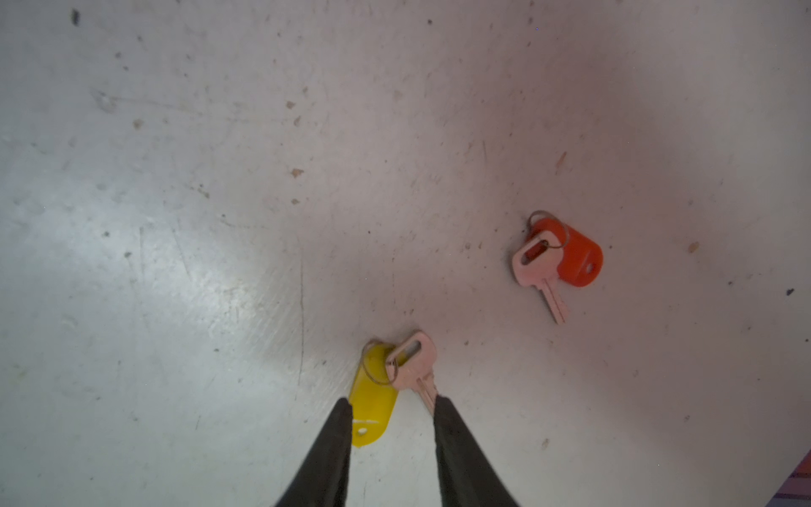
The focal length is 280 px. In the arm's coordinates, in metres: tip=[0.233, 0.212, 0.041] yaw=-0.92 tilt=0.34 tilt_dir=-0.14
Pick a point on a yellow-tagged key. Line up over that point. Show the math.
Yellow-tagged key: at (412, 362)
Spot straight below the gripper: (369, 361)
Gap right in the image ≈ 0.019 m
Gap up in the image ≈ -0.005 m
Image right, in the arm's axes = (cos(yaw), sin(yaw)) = (cos(-0.92), sin(-0.92)) = (0.606, -0.796)
Image up, in the arm's axes = (-sin(yaw), cos(yaw)) = (0.796, 0.606)
Move = gap right × image right + gap up × image up = 0.019 × (0.606, -0.796) + (-0.005) × (0.796, 0.606) = (0.008, -0.018) m
Target = tip + move = (0.233, 0.212) + (0.008, -0.018) = (0.241, 0.194) m
Length of the move = √(0.008² + (-0.018)²) = 0.01970 m
Lined up to begin with (within 0.02 m)? 0.01970 < 0.02, so yes
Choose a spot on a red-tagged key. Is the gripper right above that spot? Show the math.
Red-tagged key: at (538, 267)
Spot straight below the gripper: (369, 361)
Gap right in the image ≈ 0.081 m
Gap up in the image ≈ 0.034 m
Image right, in the arm's axes = (cos(yaw), sin(yaw)) = (cos(-0.92), sin(-0.92)) = (0.606, -0.796)
Image up, in the arm's axes = (-sin(yaw), cos(yaw)) = (0.796, 0.606)
Move = gap right × image right + gap up × image up = 0.081 × (0.606, -0.796) + 0.034 × (0.796, 0.606) = (0.076, -0.044) m
Target = tip + move = (0.233, 0.212) + (0.076, -0.044) = (0.309, 0.168) m
Length of the move = √(0.076² + (-0.044)²) = 0.088 m
Lined up (within 0.02 m)? 0.088 ≥ 0.02, so no
